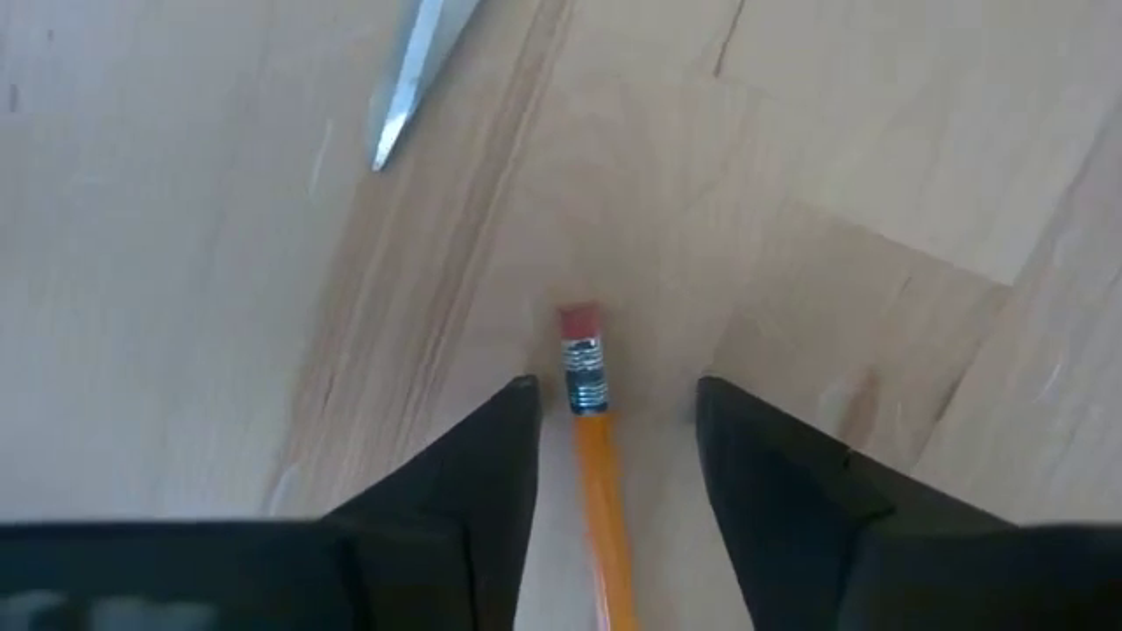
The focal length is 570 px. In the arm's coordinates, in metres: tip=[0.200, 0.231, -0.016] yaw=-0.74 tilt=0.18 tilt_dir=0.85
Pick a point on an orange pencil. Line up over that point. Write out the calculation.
Orange pencil: pixel (596, 451)
Going straight down, the gripper lands at: (616, 410)
Gap right in the picture: about -0.004 m
Gap up in the picture: about -0.005 m
Picture right, in the arm's axes = (cos(yaw), sin(yaw)) = (cos(-0.74), sin(-0.74)) = (0.738, -0.674)
Picture up, in the arm's axes = (-sin(yaw), cos(yaw)) = (0.674, 0.738)
Move = gap right * picture right + gap up * picture up = -0.004 * (0.738, -0.674) + (-0.005) * (0.674, 0.738) = (-0.006, -0.001) m
Target = tip + move = (0.200, 0.231) + (-0.006, -0.001) = (0.194, 0.230) m
Distance to move = sqrt((-0.006)^2 + (-0.001)^2) = 0.006 m
Lined up before moving (within 0.02 m)? 0.006 < 0.02, so yes
